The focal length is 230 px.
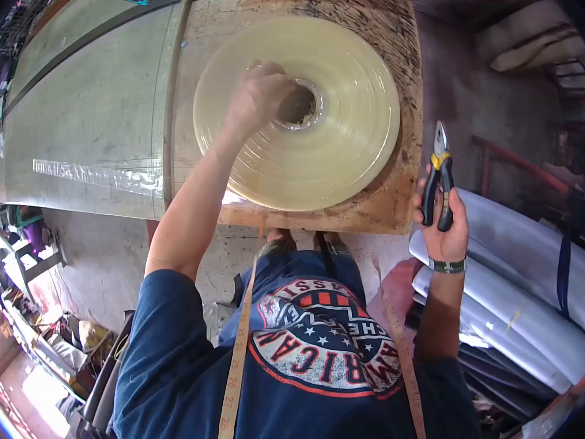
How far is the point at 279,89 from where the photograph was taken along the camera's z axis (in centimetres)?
31.4

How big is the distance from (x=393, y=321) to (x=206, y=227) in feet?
1.00

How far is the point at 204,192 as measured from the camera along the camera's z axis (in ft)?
0.97

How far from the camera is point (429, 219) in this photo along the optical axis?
308mm

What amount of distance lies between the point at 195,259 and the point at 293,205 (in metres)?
0.20

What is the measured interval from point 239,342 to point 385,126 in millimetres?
410

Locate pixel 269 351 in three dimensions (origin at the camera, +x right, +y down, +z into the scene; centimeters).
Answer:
(-2.5, 14.9, 22.1)

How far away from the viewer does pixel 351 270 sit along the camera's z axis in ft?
2.03

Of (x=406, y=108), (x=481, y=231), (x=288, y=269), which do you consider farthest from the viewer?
(x=481, y=231)

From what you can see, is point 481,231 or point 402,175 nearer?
point 402,175

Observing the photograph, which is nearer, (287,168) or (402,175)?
(287,168)

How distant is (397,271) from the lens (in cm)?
141.5

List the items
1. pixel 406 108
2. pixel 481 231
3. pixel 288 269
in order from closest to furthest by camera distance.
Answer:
pixel 406 108 < pixel 288 269 < pixel 481 231

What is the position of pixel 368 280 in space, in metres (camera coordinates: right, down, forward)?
(0.515, 0.411, 1.429)

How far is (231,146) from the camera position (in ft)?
1.03

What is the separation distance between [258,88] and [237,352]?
1.162 feet

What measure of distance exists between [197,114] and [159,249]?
0.861ft

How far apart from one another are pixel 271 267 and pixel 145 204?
363mm

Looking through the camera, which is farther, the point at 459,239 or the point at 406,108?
the point at 406,108

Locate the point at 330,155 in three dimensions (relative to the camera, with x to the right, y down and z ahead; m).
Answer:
(0.067, -0.111, 0.379)

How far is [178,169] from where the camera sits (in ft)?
1.48

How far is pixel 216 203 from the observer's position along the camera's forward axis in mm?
326

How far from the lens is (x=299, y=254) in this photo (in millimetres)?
655
